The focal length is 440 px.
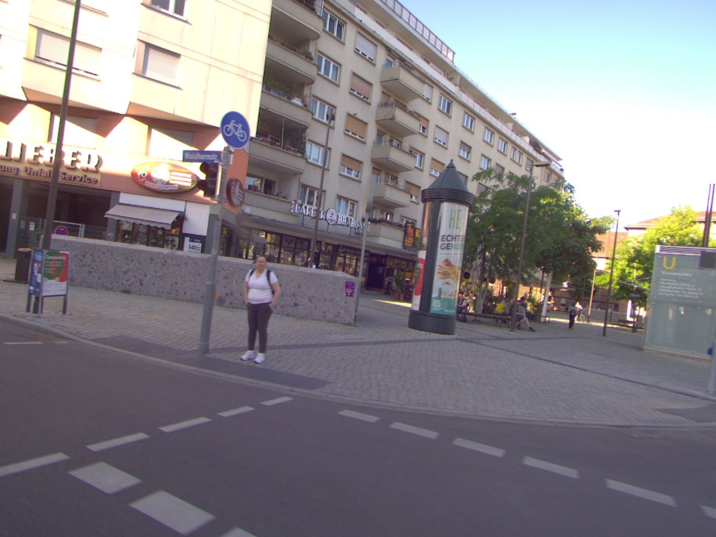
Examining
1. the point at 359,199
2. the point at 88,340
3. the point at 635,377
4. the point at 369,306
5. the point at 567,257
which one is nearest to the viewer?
the point at 88,340

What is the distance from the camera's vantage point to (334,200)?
30.5 metres

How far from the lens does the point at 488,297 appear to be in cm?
2772

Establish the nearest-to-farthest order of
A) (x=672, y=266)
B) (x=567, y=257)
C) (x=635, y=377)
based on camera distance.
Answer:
(x=635, y=377)
(x=672, y=266)
(x=567, y=257)

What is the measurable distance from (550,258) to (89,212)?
1313 inches

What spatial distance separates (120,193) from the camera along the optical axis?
19.7 metres

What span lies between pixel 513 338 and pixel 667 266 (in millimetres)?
7234

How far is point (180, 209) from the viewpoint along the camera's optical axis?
65.3 feet

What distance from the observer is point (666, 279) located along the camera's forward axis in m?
19.2

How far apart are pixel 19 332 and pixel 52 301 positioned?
914 mm

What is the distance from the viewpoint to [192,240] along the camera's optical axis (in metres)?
19.9

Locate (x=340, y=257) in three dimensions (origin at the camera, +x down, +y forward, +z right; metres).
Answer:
(-0.79, 31.45, -1.25)

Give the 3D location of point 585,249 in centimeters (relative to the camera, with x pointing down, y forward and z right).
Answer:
(-105, 2616, 1315)

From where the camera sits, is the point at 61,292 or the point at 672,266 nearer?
the point at 61,292

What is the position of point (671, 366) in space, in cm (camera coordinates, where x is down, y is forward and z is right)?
(352, 1688, 1169)

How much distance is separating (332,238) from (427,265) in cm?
1421

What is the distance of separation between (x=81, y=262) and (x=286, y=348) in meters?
7.62

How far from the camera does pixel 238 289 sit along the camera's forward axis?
42.5 ft

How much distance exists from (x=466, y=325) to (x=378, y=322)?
5.87 m

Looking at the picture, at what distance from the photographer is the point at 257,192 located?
82.7 ft

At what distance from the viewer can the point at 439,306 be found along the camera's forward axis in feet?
45.8

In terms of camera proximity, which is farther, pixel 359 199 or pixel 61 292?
pixel 359 199

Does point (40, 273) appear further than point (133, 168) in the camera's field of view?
No
